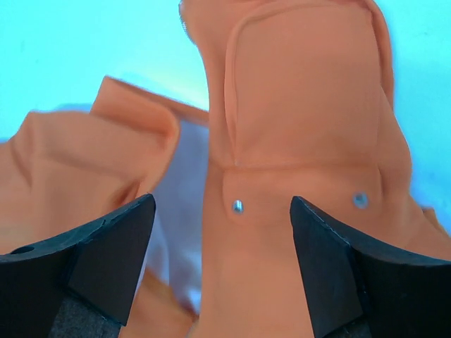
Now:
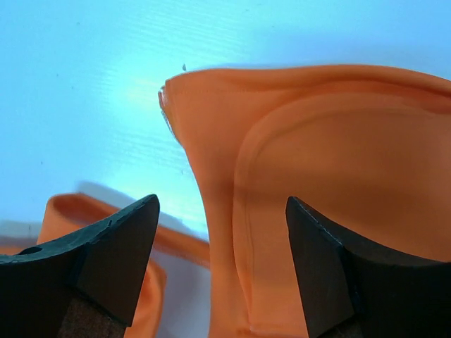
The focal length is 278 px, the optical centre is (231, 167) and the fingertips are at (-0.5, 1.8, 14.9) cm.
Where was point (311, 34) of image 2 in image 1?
out of view
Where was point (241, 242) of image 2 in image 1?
[230, 103]
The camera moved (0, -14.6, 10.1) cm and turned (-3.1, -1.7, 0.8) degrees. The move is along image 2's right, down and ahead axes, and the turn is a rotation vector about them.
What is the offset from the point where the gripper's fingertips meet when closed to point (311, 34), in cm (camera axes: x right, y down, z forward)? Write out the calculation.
Same point in image 1: out of view, so can't triangulate
Depth ≈ 17.9 cm
Right of the camera = (x - centre x) × depth / focal length = (311 - 231) × 17.9 / 278 = 5.2 cm
Down from the camera = (y - centre y) × depth / focal length = (34 - 167) × 17.9 / 278 = -8.6 cm
Offset = (right, down, depth) - fingertips = (5.2, -8.6, 17.9) - (-0.5, 1.8, 14.9) = (5.7, -10.4, 3.0) cm
Between the fingers? no
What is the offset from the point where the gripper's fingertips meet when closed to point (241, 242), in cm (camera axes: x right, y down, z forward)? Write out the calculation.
Same point in image 1: (230, 103)
Lens distortion: small
With the camera's turn undone = (230, 103) rotated by (3.1, 1.7, -0.8) degrees = (237, 87)
Disparity in y = 87 - 242 = -155 px
Pixels from centre = 87 - 167 = -80 px
Depth = (focal length × move down - pixels from centre × move ahead) / disparity = (278 × (-14.6) - (-80) × 10.1) / (-155) = (-4058.8 - (-808)) / (-155) = -3250.8 / (-155) = 21.0 cm
Right of the camera = (x - centre x) × depth / focal length = (241 - 231) × 21.0 / 278 = 0.8 cm
Down from the camera = (y - centre y) × depth / focal length = (242 - 167) × 21.0 / 278 = 5.7 cm
Offset = (right, down, depth) - fingertips = (0.8, 5.7, 21.0) - (-0.5, 1.8, 14.9) = (1.3, 3.9, 6.1) cm
Between the fingers? no
